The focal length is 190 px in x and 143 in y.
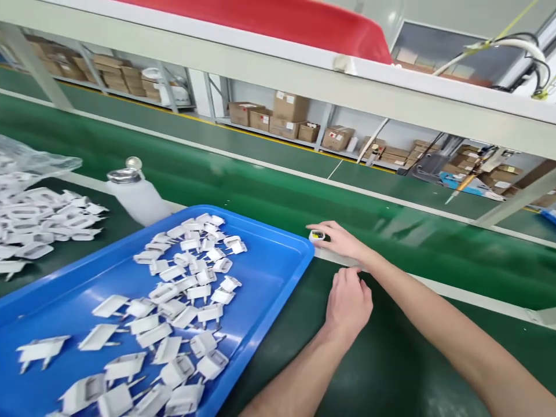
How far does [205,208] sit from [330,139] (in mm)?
3007

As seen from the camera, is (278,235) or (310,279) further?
(278,235)

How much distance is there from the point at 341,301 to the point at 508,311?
0.42 m

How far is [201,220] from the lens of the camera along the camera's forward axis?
1.684 ft

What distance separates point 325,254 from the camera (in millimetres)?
445

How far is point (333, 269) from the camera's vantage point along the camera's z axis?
0.41 metres

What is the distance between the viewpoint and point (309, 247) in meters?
0.43

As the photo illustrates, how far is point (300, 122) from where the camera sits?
9.502 ft

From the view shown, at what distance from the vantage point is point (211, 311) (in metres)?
0.34

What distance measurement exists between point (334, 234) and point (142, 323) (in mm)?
363

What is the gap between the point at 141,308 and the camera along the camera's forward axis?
1.158ft

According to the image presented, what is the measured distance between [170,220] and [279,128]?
3170mm

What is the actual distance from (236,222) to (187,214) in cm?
11.5

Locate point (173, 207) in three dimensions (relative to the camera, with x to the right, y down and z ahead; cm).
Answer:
(-24.1, -0.4, 53.0)

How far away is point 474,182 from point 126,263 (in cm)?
163.3

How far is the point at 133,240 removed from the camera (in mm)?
445

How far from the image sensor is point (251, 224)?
1.632 ft

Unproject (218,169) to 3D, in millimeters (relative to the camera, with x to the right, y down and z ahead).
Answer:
(-258, -237, 957)

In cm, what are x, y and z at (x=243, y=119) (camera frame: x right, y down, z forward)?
(-51.0, -192.0, 326.2)
